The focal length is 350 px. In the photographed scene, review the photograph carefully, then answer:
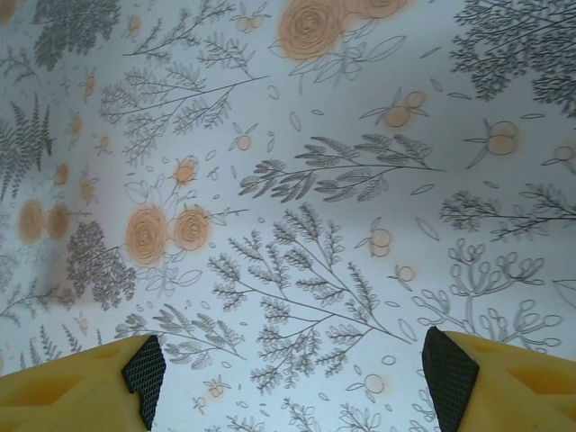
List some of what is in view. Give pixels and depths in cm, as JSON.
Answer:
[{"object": "floral counter", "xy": [297, 225], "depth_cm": 19.2}]

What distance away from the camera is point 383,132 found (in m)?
0.175

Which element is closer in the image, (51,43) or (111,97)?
(111,97)

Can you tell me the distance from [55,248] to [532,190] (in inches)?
13.09

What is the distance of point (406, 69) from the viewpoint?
0.172m

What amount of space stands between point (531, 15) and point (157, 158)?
222 millimetres

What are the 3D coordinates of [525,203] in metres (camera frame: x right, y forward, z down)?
(0.098, 0.145, -0.005)

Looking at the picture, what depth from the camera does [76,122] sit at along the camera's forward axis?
0.291 metres

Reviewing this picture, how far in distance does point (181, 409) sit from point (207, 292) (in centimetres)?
7.6

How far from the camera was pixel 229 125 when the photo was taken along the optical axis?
218 mm

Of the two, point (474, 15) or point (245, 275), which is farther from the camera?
point (245, 275)

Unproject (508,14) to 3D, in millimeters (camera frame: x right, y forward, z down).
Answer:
(96, 154, -89)

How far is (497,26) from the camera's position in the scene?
155 millimetres

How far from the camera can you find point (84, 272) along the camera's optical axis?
0.270 m

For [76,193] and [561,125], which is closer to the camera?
[561,125]

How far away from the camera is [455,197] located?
0.157 m

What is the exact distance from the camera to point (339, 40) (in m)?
0.189

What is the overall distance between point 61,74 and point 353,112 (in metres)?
0.275
